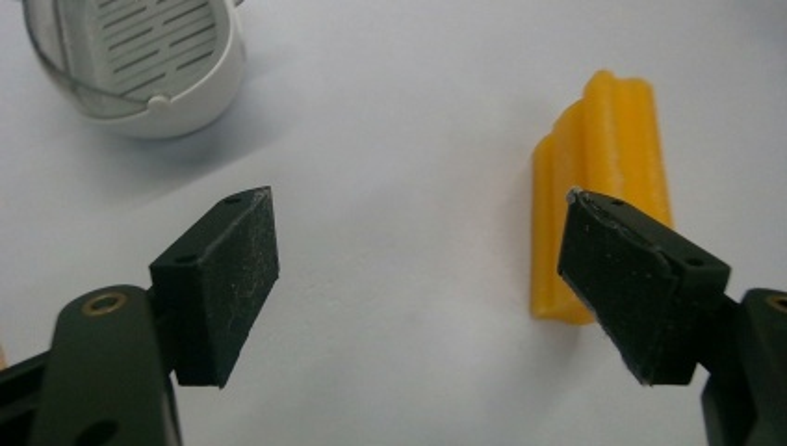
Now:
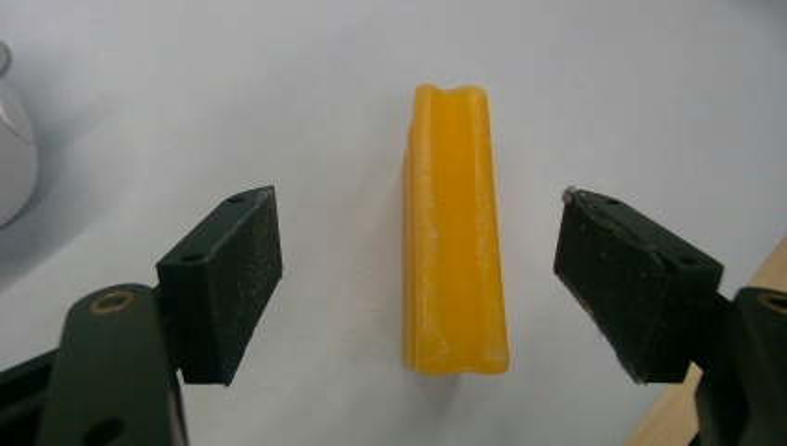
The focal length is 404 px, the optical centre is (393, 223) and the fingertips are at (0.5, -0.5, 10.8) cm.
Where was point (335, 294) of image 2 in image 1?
[471, 246]
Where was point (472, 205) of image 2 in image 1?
[647, 182]
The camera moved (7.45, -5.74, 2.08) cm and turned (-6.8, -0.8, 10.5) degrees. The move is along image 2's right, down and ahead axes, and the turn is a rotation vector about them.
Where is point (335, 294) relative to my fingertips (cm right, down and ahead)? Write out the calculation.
In image 1: (471, 246)
Lens distortion: small
With the camera's turn undone = (471, 246) rotated by (6.8, 0.8, -10.5) degrees = (476, 183)
Shift in x = 476 - 335 = 141 px
Pixels from centre = 476 - 393 = 83 px
Depth = (focal length * move right - pixels from centre * move ahead) / shift = (404 * 7.45 - 83 * 2.08) / 141 = (3009.8 - 172.64) / 141 = 2837.16 / 141 = 20.1 cm
Right of the camera = (x - centre x) * depth / focal length = (335 - 393) * 20.1 / 404 = -2.9 cm
Down from the camera = (y - centre y) * depth / focal length = (294 - 223) * 20.1 / 404 = 3.5 cm
Offset = (right, down, depth) - fingertips = (-2.9, 3.5, 20.1) - (0.5, -0.5, 10.8) = (-3.4, 4.0, 9.3) cm
Between the fingers? no
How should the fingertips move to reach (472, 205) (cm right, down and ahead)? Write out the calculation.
In image 1: (647, 182)
Lens distortion: small
With the camera's turn undone = (647, 182) rotated by (6.8, 0.8, -10.5) degrees = (645, 84)
Shift in x = 645 - 472 = 173 px
Pixels from centre = 645 - 393 = 252 px
Depth = (focal length * move right - pixels from centre * move ahead) / shift = (404 * 7.45 - 252 * 2.08) / 173 = (3009.8 - 524.16) / 173 = 2485.64 / 173 = 14.4 cm
Right of the camera = (x - centre x) * depth / focal length = (472 - 393) * 14.4 / 404 = 2.8 cm
Down from the camera = (y - centre y) * depth / focal length = (205 - 223) * 14.4 / 404 = -0.6 cm
Offset = (right, down, depth) - fingertips = (2.8, -0.6, 14.4) - (0.5, -0.5, 10.8) = (2.3, -0.1, 3.6) cm
Between the fingers? no
